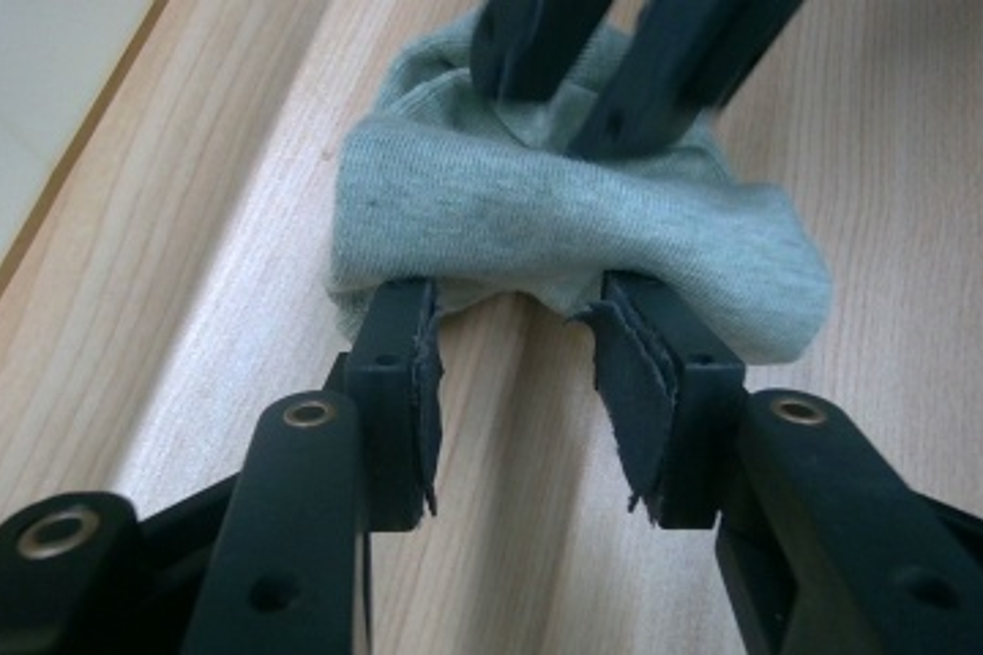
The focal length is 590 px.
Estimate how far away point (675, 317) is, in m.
0.080
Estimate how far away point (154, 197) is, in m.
0.139
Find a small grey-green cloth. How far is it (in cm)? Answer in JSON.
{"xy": [471, 211], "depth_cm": 8.2}
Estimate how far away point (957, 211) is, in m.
0.138
